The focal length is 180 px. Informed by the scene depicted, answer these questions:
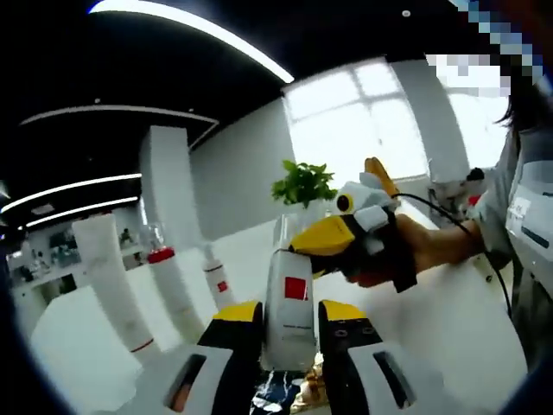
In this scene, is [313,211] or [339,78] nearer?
[313,211]

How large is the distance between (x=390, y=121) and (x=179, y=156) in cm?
319.2

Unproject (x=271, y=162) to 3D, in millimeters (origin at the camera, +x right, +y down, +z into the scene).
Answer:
(-222, -857, 2718)

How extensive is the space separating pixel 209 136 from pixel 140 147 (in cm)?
147.0

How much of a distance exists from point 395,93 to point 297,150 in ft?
5.465

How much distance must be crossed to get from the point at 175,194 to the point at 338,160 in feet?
7.999

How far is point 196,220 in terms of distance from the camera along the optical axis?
2732mm

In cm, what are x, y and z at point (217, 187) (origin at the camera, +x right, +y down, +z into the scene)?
(-132.6, -59.4, 332.2)

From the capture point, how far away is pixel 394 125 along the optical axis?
181.9 cm

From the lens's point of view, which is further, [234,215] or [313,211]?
[234,215]

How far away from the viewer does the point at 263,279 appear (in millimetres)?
392

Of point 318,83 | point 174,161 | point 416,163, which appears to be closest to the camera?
point 416,163

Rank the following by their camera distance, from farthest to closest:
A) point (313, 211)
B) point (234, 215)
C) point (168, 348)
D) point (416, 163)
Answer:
point (234, 215) → point (416, 163) → point (313, 211) → point (168, 348)

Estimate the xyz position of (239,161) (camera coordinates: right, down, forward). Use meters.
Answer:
(-0.802, -0.980, 2.992)

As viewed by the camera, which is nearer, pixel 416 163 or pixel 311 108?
pixel 416 163

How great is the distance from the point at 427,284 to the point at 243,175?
3.065 meters

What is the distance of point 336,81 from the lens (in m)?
2.033

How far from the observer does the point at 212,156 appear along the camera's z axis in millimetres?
3306

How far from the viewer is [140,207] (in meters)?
4.000

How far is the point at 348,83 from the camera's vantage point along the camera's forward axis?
1.956 meters

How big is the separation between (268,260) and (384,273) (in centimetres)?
39.9

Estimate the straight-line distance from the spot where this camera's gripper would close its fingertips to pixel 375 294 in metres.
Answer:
0.189

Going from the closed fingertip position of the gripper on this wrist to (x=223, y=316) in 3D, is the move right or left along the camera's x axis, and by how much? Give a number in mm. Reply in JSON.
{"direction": "left", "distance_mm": 30}

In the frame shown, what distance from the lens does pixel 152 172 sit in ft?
6.990

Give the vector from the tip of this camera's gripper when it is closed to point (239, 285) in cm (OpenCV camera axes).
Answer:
(-10.1, 10.0, 25.6)

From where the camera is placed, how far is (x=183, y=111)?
222.2 centimetres

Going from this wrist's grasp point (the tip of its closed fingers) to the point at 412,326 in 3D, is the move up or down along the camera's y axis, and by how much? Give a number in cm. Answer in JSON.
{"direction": "down", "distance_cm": 7.2}
